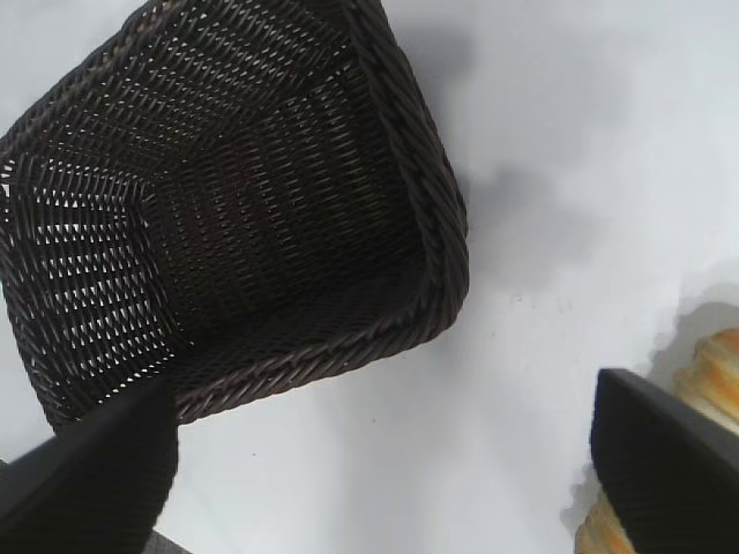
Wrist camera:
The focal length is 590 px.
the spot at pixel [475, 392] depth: 32.6 cm
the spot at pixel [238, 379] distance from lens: 27.2 cm
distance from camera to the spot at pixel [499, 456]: 31.8 cm
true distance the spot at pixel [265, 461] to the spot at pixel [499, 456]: 15.6 cm
